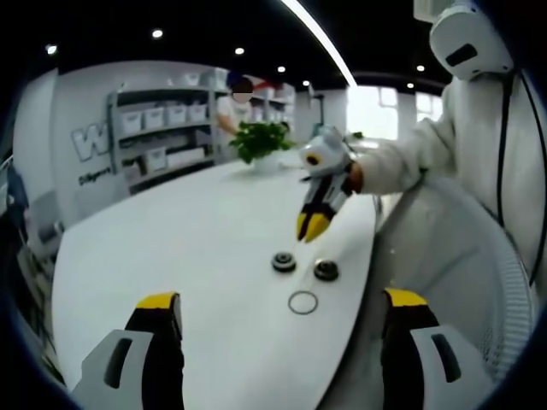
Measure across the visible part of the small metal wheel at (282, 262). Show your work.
Actual size ≈ 4.2 cm
Opposite edges: (271, 262), (295, 262)
Apparent size = 295 - 271 = 24 px
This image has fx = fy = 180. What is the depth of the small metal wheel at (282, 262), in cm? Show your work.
Depth = focal length * actual size / apparent size = 180 * 4.2 / 24 = 31.5 cm
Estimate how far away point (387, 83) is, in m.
3.535
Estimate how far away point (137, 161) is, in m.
1.942
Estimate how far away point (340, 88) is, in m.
4.305
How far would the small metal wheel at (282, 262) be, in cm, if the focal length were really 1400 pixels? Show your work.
Depth = focal length * actual size / apparent size = 1400 * 4.2 / 24 = 245.0 cm
